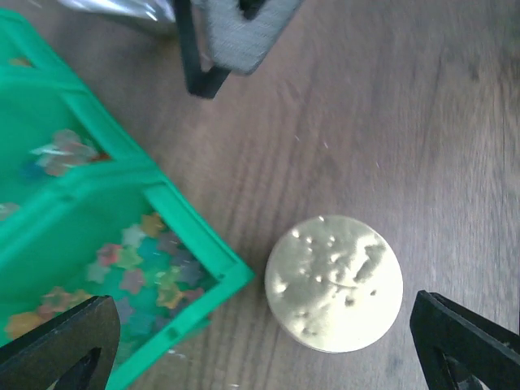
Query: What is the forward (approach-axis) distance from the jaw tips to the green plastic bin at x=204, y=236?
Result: 5.3 inches
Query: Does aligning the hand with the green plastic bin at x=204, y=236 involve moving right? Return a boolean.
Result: false
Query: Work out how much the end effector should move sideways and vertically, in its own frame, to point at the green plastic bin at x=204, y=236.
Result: 1.8 inches to the left, 2.2 inches down
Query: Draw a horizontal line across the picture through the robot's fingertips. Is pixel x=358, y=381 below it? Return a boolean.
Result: true
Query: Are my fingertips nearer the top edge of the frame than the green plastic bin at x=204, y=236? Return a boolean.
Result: false
